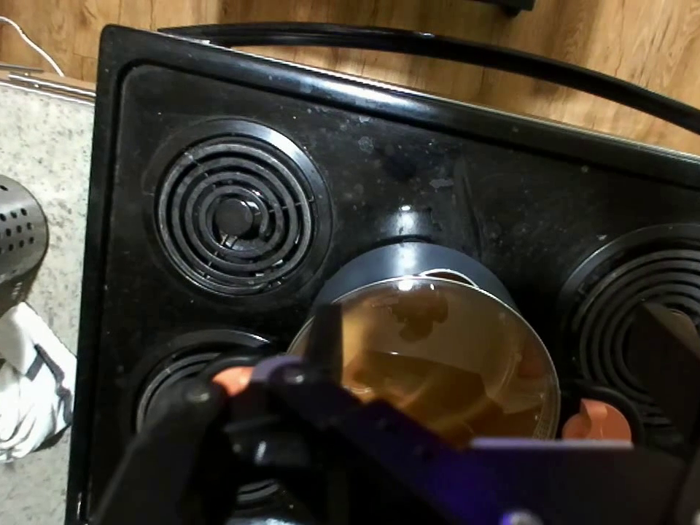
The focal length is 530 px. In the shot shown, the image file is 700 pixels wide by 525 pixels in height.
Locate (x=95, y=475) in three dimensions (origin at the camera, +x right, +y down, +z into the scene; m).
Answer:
(-0.296, 0.249, 0.646)

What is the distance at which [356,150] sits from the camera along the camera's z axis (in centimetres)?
50.3

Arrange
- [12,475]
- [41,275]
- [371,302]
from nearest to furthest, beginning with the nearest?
1. [371,302]
2. [41,275]
3. [12,475]

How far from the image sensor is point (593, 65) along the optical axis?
1241 millimetres

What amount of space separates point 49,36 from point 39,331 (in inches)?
42.26

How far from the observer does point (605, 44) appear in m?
1.225

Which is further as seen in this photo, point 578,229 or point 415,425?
point 578,229

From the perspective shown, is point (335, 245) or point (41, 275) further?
point (41, 275)

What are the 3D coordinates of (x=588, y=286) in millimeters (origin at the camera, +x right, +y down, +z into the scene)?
(237, 24, 516)

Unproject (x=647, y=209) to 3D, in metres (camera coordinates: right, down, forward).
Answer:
(0.283, -0.050, 0.493)

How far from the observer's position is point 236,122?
504mm

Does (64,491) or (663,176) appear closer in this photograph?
(663,176)

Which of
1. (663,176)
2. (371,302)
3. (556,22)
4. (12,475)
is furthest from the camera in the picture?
(556,22)

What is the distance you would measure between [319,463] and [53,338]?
62.9cm

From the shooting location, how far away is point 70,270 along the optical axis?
23.94 inches

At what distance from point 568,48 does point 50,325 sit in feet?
3.932

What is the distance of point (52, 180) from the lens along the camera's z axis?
0.579 metres

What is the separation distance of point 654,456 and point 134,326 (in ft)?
1.861

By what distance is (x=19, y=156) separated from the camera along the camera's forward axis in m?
0.574

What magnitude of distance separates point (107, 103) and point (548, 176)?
415 mm

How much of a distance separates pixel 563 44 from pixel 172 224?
108.4 centimetres

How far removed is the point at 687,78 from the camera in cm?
122.1

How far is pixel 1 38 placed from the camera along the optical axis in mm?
1421
